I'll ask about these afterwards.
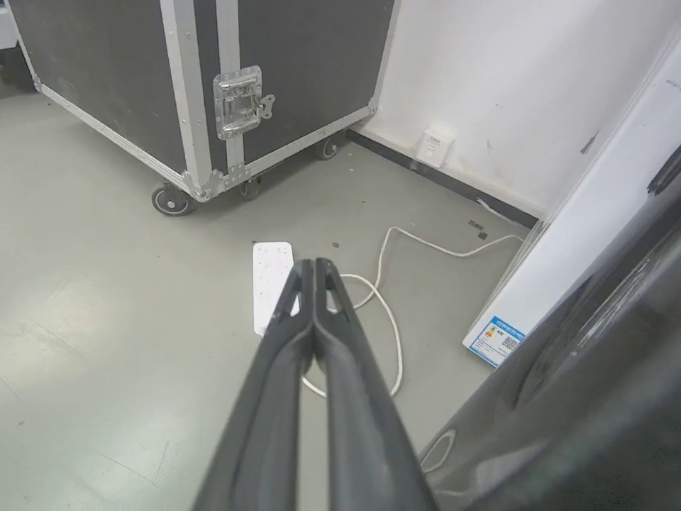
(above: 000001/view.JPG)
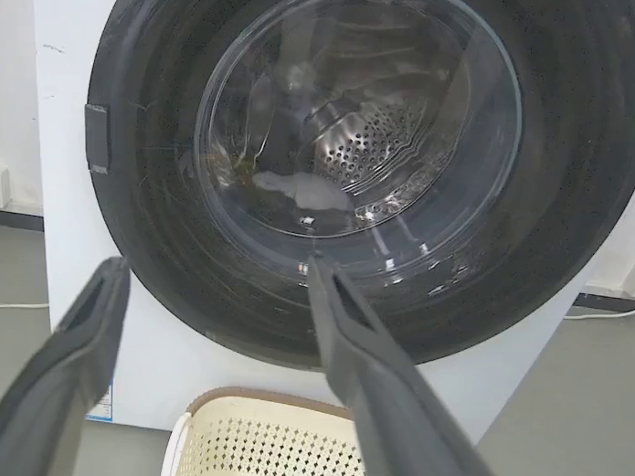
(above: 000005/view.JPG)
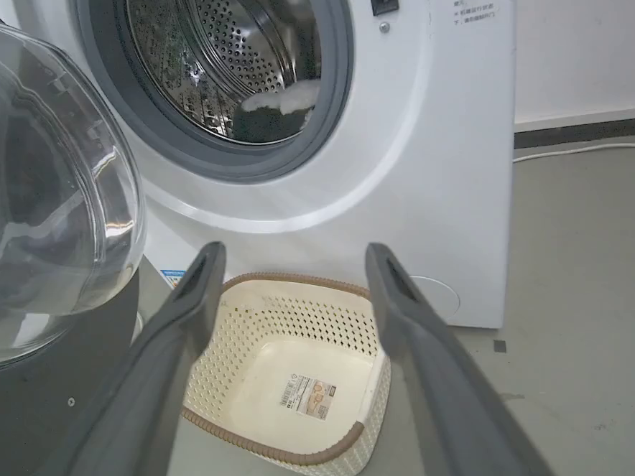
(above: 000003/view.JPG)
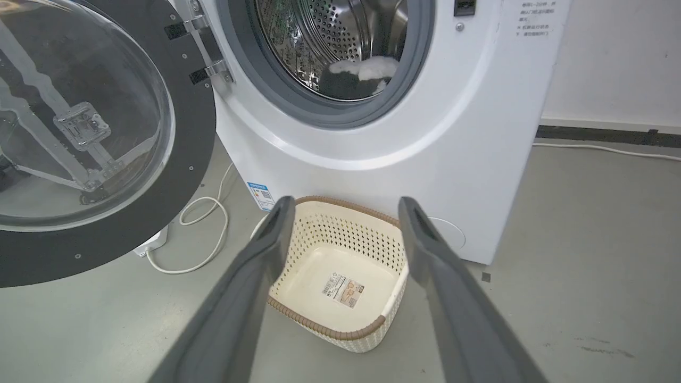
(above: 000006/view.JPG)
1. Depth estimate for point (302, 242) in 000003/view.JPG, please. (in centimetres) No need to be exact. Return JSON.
{"result_cm": 52}
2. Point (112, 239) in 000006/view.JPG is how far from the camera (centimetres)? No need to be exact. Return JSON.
{"result_cm": 40}
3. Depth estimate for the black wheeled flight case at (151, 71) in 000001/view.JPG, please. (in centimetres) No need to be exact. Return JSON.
{"result_cm": 61}
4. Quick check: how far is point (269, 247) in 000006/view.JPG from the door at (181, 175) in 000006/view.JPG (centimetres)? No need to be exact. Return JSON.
{"result_cm": 46}
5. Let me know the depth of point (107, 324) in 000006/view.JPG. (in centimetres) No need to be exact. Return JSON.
{"result_cm": 63}
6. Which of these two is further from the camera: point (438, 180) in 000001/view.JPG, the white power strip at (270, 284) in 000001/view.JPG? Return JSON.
{"result": "point (438, 180) in 000001/view.JPG"}
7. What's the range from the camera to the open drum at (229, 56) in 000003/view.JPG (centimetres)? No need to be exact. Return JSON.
{"result_cm": 71}
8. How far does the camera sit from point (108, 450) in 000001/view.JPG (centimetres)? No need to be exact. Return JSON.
{"result_cm": 51}
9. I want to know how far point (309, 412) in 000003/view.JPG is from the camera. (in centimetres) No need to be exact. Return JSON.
{"result_cm": 54}
